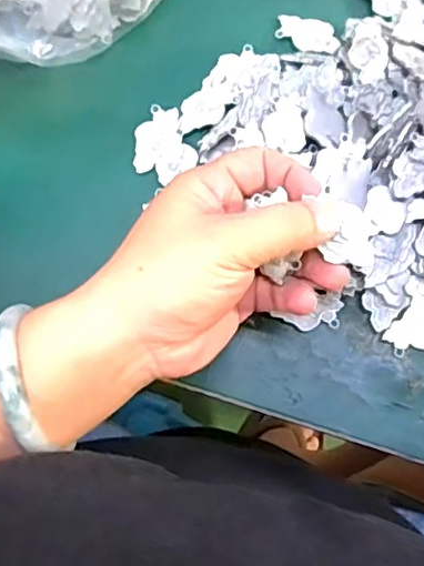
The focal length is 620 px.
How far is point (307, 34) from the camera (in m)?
0.359
